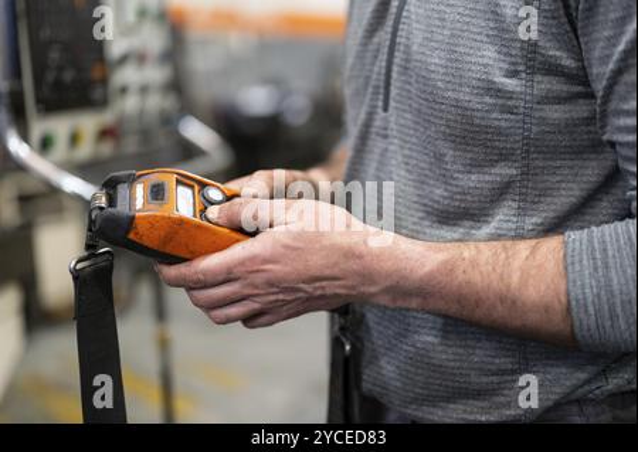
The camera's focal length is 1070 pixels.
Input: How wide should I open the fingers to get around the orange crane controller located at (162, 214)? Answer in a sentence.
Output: The real-world width of the orange crane controller located at (162, 214) is close to 3.1 in.
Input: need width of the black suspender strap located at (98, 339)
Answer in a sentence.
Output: The width across the black suspender strap located at (98, 339) works out to 1.4 in.
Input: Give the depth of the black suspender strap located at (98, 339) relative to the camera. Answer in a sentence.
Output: Measured from the camera, the black suspender strap located at (98, 339) is 37.9 in away.
